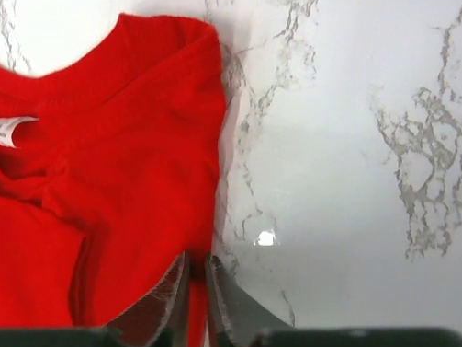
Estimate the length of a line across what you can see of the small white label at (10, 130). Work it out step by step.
Physical size ~ 1.7 cm
Endpoints: (10, 118), (12, 147)
Size in the image = sqrt((12 - 10)**2 + (147 - 118)**2) = 29 px
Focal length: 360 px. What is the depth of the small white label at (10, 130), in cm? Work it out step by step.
Distance from the camera = focal length * physical size / size in the image = 360 * 1.7 / 29 = 21.1 cm
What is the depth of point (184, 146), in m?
0.152
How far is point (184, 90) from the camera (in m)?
0.148
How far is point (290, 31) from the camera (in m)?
0.132
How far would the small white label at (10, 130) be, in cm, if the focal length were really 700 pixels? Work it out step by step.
Distance from the camera = focal length * physical size / size in the image = 700 * 1.7 / 29 = 41.0 cm
